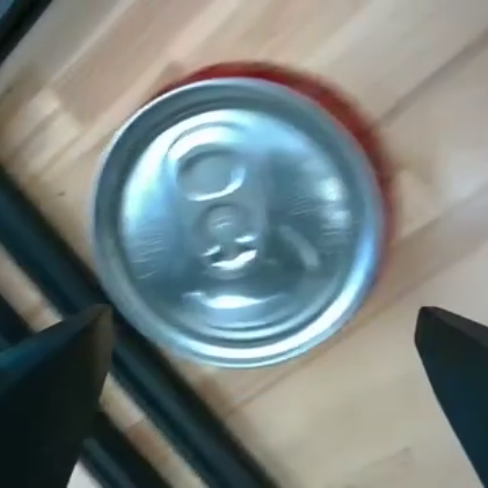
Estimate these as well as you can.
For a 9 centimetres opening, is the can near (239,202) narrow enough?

no

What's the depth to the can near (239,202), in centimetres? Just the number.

18.4

